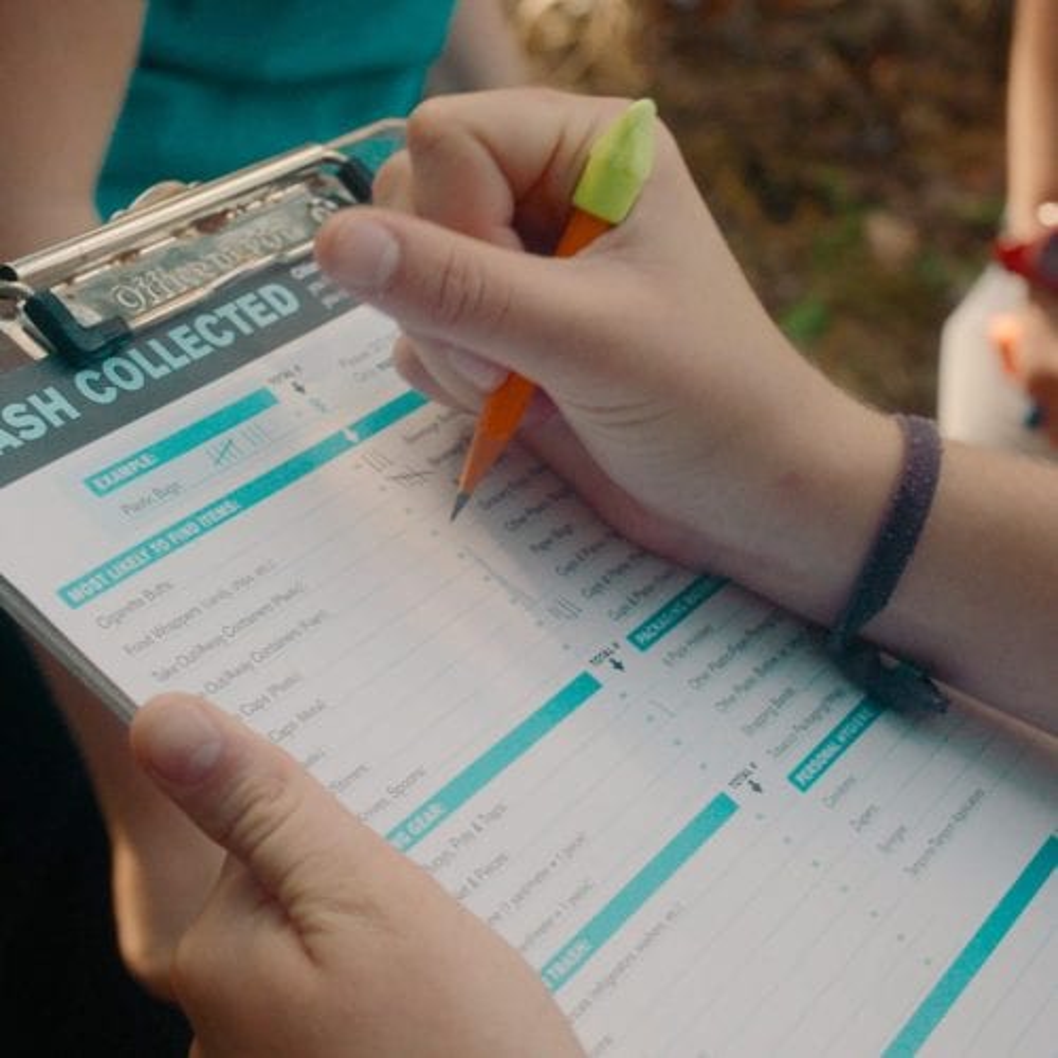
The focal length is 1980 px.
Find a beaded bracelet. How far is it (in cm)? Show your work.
Position in the image: (887, 578)
Endpoints: (874, 701), (917, 415)
Apparent span = sqrt((917 - 874)^2 + (701 - 415)^2) = 289 px
True span ≈ 7.3 cm
Distance = focal length * true span / apparent span = 1980 * 7.3 / 289 = 50.0 cm
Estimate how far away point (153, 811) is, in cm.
52.4
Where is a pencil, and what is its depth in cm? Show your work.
Position in the image: (580, 231)
Endpoints: (453, 515), (648, 100)
Apparent span = sqrt((648 - 453)^2 + (515 - 100)^2) = 459 px
True span ≈ 10.9 cm
Distance = focal length * true span / apparent span = 1980 * 10.9 / 459 = 47.0 cm
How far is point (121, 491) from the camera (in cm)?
45.3
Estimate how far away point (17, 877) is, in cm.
54.8
